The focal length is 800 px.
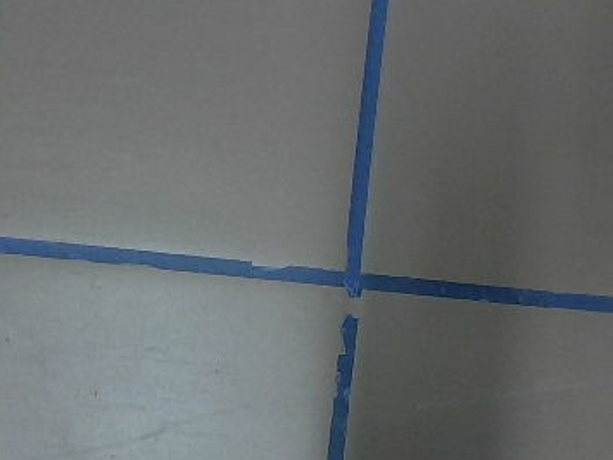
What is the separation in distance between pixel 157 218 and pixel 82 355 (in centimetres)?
9.7

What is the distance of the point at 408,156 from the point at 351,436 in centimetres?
17.6

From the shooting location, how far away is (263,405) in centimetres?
49.3

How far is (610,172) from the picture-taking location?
49.0 cm

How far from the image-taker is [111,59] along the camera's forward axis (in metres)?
0.491

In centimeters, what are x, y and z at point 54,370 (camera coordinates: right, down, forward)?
(-15.6, 8.7, 49.4)

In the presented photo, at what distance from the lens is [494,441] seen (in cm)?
49.2

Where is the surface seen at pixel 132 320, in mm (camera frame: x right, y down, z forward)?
(-108, 56, 493)

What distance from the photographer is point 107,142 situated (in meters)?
0.492

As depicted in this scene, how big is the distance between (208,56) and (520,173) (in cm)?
20.3

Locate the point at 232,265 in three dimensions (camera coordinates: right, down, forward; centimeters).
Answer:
(-4.6, 2.2, 49.2)

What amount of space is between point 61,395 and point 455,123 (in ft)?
0.965

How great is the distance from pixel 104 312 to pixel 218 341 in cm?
7.2

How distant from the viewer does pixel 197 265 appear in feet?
1.615

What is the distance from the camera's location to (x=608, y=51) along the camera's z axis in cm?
48.9

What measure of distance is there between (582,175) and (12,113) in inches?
13.75

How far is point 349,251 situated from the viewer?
1.612 ft

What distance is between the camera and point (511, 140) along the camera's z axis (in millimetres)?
490
